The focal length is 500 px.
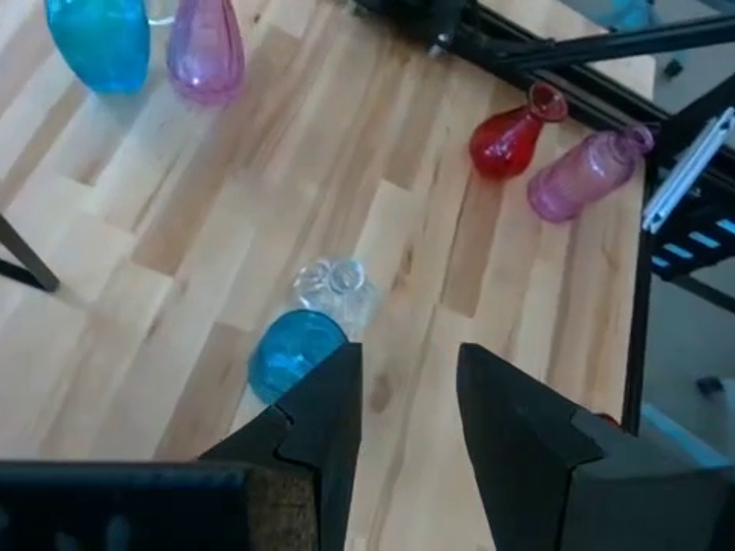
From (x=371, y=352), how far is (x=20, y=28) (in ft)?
1.366

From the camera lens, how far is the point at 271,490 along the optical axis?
38mm

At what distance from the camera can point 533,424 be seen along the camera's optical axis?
69mm

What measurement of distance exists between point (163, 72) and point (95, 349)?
260mm

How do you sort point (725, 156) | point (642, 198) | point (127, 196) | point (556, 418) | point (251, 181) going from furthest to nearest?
1. point (725, 156)
2. point (642, 198)
3. point (251, 181)
4. point (127, 196)
5. point (556, 418)

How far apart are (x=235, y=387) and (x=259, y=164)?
204 millimetres

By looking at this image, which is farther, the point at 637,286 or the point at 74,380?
the point at 637,286

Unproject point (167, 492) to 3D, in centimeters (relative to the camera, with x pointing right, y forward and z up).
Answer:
(-1.4, 3.5, -1.5)

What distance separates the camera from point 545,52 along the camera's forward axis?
1.834 ft

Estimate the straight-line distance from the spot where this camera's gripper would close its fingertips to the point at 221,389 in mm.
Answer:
317

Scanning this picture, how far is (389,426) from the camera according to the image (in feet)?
1.388

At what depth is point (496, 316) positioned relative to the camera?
491 mm

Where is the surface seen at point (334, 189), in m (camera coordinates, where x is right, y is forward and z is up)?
(-0.032, 0.479, 0.083)

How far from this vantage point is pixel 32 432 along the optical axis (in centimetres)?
34.4

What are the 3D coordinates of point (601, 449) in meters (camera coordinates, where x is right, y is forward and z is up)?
(0.030, 0.062, -0.022)

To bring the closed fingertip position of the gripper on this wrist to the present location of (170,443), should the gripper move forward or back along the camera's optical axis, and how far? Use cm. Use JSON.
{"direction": "forward", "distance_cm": 25.9}

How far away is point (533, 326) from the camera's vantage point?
1.643ft

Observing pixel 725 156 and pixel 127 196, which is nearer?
pixel 127 196

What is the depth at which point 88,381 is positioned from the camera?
14.32 inches

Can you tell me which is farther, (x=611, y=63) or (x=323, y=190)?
(x=611, y=63)

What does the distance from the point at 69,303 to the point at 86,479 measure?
39.9cm

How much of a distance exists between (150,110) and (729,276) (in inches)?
83.71

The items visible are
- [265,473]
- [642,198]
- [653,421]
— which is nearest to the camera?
[265,473]

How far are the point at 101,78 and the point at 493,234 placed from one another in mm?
389

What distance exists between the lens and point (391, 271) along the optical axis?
1.542 feet

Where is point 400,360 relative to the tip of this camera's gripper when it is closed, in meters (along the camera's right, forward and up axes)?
(0.018, 0.335, -0.056)

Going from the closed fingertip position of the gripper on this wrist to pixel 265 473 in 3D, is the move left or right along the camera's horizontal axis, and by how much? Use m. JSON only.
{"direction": "left", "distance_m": 0.019}
